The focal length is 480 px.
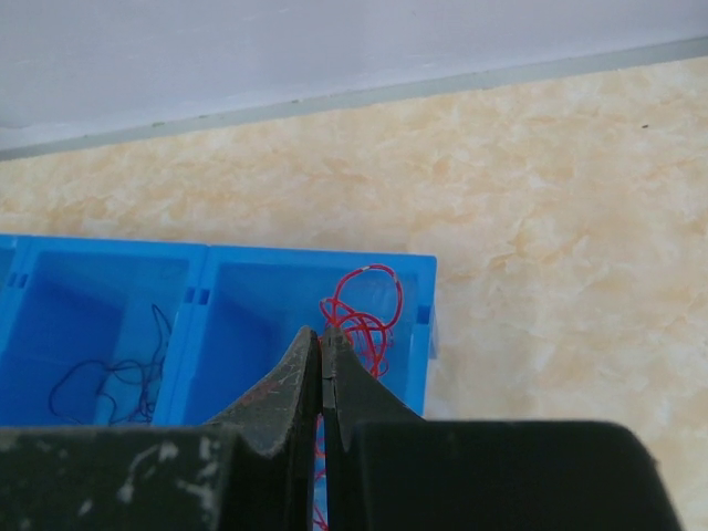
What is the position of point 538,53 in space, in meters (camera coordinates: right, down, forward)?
(0.174, -0.201, 0.458)

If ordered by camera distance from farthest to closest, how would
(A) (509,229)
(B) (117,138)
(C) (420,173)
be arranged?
(B) (117,138), (C) (420,173), (A) (509,229)

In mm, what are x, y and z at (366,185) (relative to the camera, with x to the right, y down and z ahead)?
(11, -74, 445)

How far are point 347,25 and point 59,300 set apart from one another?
0.34 metres

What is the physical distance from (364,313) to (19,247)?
27.0 centimetres

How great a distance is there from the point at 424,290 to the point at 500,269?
13.6cm

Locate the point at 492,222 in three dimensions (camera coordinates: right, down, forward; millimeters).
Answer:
(117, -36, 408)

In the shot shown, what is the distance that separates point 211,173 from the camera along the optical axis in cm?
48.5

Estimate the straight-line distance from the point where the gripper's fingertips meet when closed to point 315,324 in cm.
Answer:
25.7

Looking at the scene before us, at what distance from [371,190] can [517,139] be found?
13.7 centimetres

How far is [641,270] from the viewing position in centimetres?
37.2

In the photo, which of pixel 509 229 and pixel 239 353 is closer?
pixel 239 353

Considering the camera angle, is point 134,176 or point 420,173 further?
point 134,176

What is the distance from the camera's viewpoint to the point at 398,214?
1.404 ft

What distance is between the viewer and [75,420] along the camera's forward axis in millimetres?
391

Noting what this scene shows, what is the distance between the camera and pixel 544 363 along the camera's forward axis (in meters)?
0.36

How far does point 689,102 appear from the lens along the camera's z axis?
41.2 cm

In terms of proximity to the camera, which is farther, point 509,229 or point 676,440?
point 509,229

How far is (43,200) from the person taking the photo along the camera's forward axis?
1.703ft

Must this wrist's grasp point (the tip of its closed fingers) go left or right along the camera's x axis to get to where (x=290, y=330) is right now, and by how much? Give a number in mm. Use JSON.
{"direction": "left", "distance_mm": 45}

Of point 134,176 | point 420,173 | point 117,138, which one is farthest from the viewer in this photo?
point 117,138

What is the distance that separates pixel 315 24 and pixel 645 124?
0.986 ft

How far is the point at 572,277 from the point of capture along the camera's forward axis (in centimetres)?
38.0

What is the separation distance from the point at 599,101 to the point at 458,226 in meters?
0.17

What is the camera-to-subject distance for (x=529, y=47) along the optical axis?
45.5cm

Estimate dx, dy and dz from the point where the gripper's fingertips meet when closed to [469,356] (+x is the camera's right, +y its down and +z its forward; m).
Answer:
(0.099, 0.049, 0.225)

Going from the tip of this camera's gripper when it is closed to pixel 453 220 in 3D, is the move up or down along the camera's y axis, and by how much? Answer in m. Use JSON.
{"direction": "up", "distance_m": 0.060}
